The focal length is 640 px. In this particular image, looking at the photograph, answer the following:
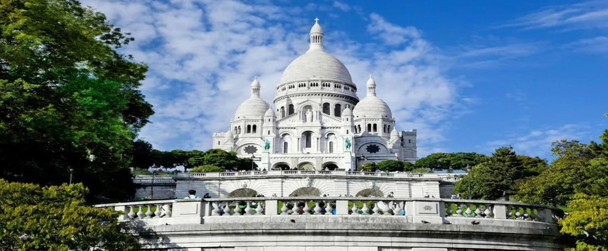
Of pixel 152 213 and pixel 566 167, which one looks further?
pixel 566 167

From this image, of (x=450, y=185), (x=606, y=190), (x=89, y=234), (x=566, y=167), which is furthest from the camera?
(x=450, y=185)

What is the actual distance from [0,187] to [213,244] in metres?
5.12

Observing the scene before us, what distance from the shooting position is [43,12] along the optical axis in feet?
76.3

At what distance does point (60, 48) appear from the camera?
23889 millimetres

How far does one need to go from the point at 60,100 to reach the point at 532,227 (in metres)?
16.9

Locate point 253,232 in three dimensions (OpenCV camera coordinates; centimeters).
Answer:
(-113, 238, 1422)

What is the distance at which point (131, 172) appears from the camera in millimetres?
58900

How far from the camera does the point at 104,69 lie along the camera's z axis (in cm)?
2922

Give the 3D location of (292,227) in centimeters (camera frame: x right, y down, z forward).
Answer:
(-24, 225, 1409)

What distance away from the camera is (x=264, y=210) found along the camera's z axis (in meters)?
14.8

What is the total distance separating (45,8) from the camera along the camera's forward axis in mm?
23640

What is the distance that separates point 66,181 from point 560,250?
58.9ft

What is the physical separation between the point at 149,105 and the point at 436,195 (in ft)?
109

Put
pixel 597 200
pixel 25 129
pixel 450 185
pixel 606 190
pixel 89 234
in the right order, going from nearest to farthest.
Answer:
1. pixel 89 234
2. pixel 597 200
3. pixel 25 129
4. pixel 606 190
5. pixel 450 185

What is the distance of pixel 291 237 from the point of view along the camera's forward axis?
14.2 meters

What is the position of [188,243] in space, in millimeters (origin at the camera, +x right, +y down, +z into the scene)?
(-2599, 2660, 14440)

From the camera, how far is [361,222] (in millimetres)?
14168

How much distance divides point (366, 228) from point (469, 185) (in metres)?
39.4

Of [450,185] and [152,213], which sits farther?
[450,185]

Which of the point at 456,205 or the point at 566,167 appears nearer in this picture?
the point at 456,205

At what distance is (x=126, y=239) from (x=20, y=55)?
1067 cm

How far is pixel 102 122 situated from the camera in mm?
25183
